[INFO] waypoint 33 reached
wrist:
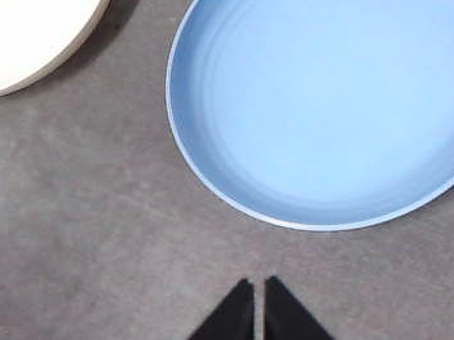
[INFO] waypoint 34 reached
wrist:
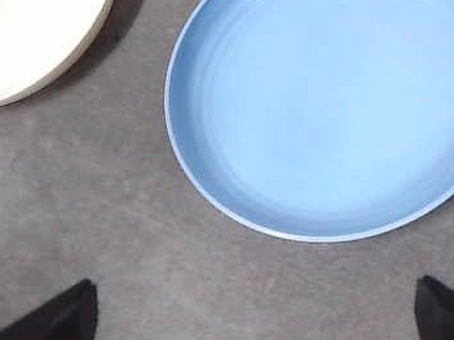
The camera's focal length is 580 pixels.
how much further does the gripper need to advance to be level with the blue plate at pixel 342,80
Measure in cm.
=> 24.3 centimetres
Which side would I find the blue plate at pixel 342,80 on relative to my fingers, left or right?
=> right
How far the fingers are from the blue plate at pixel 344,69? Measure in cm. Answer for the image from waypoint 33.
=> 25.0 centimetres
